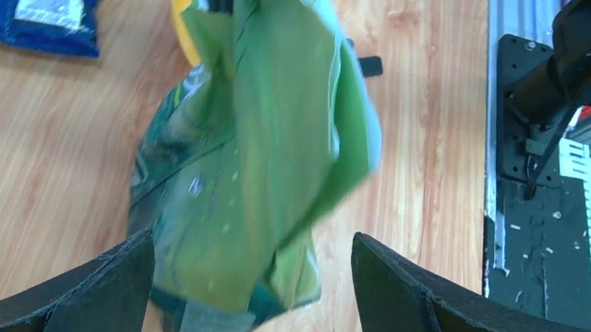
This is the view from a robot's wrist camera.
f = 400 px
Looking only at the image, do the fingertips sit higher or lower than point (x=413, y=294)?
higher
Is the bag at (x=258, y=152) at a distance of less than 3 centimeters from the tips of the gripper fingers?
no
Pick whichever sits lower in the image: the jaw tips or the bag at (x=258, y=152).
the jaw tips
